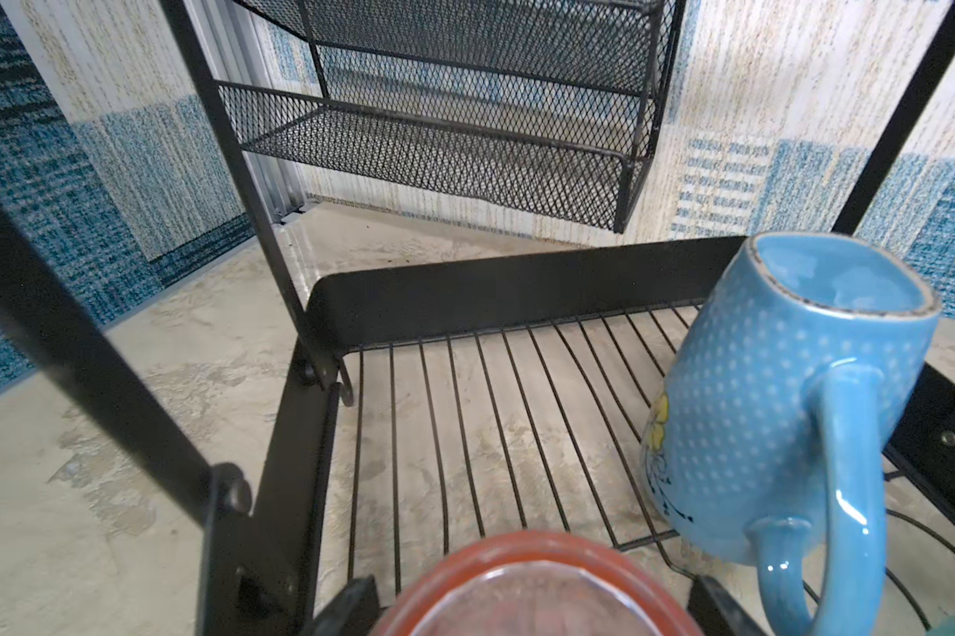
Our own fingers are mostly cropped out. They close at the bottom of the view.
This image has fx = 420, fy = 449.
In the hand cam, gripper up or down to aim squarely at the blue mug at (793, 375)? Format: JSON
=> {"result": "up"}
